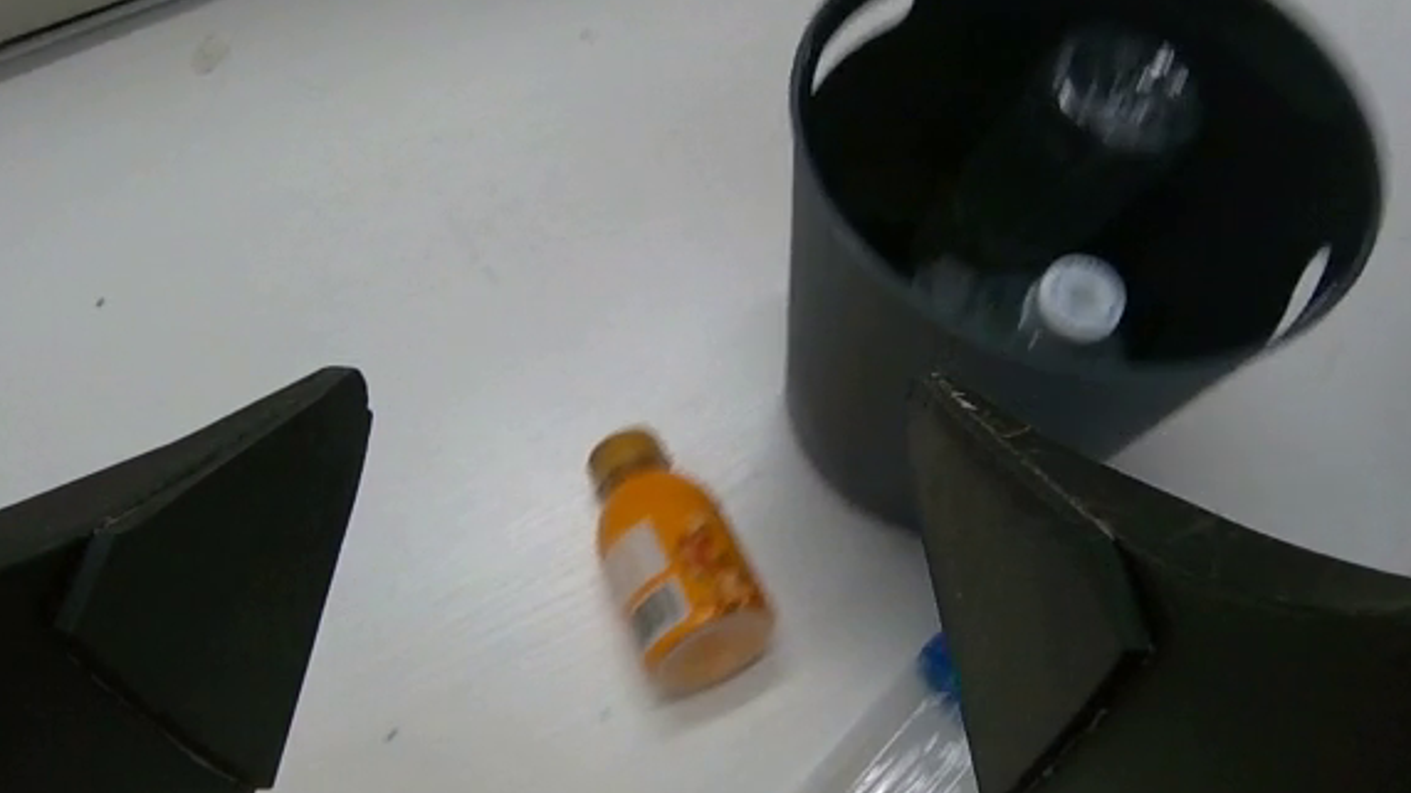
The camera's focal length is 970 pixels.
Of the short orange bottle and the white cap @ (x=1076, y=300), the narrower object in reality is the white cap.
With respect to the short orange bottle, the white cap @ (x=1076, y=300) is positioned to the right in the frame.
Carrying the short orange bottle to the dark bin @ (x=1273, y=191) means a horizontal move to the right in the frame.
